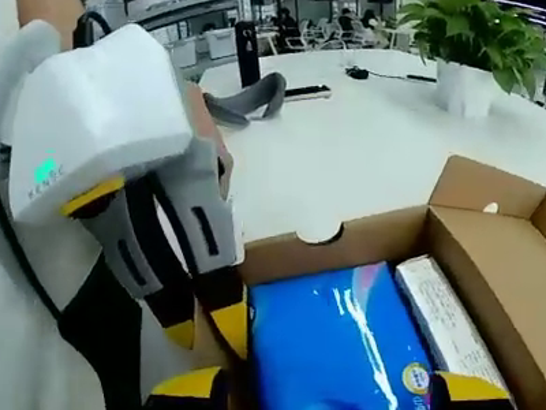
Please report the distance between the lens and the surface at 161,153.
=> 0.096 m
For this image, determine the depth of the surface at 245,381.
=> 0.159 m
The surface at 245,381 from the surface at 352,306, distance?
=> 0.086 m
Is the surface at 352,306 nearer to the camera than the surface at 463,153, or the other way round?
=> the surface at 352,306
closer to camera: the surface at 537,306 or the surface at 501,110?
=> the surface at 537,306
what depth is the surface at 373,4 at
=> 4.639 m
